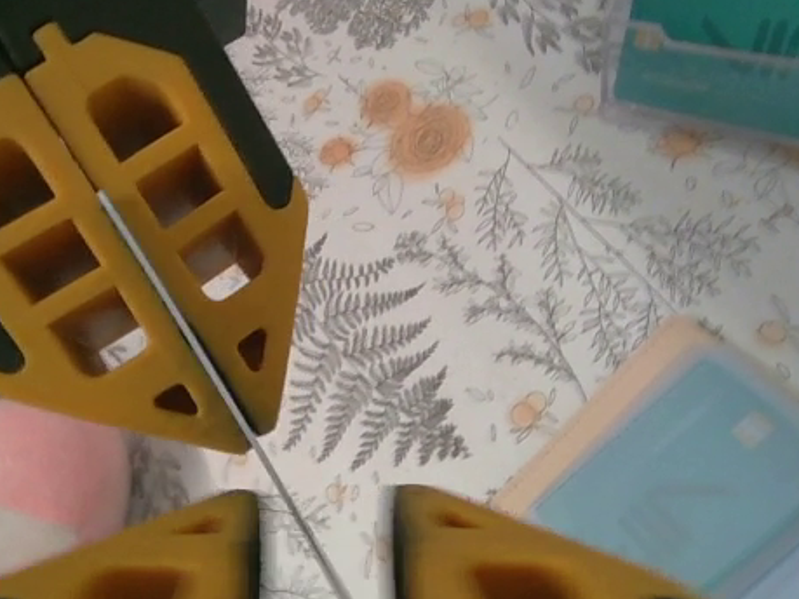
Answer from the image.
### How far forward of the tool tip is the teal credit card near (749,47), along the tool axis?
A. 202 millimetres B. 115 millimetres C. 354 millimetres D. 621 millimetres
A. 202 millimetres

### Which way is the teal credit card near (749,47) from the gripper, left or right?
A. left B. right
B. right

